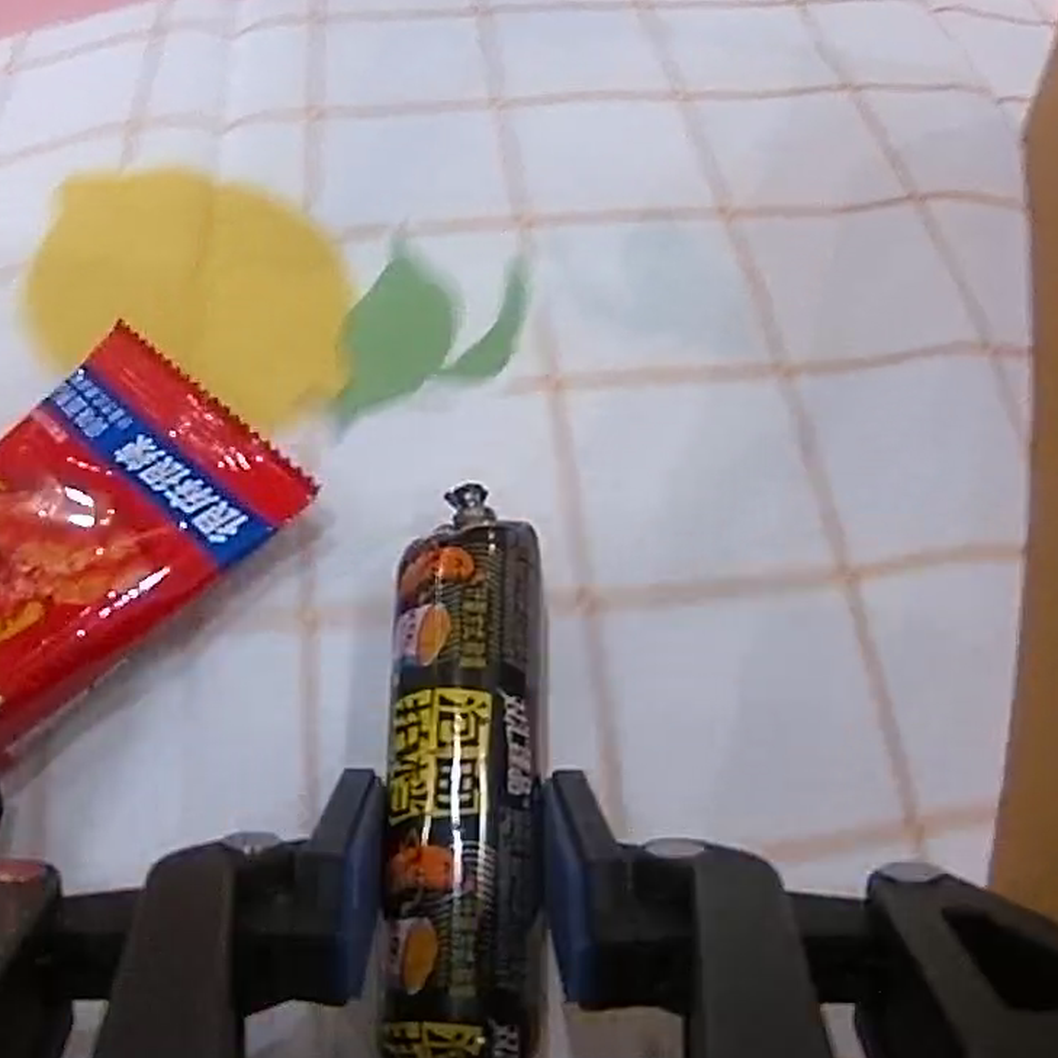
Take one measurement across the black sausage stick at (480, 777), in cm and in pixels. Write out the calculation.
True size ~ 1.8 cm
Endpoints: (389, 775), (537, 779)
Size in pixels = sqrt((537 - 389)**2 + (779 - 775)**2) = 148 px
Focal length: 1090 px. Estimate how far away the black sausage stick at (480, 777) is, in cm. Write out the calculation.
Distance from the camera = focal length * true size / size in pixels = 1090 * 1.8 / 148 = 13.3 cm
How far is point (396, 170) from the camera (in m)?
0.25
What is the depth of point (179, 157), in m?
0.26
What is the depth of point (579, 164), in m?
0.25
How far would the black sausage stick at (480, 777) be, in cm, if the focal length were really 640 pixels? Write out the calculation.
Distance from the camera = focal length * true size / size in pixels = 640 * 1.8 / 148 = 7.8 cm
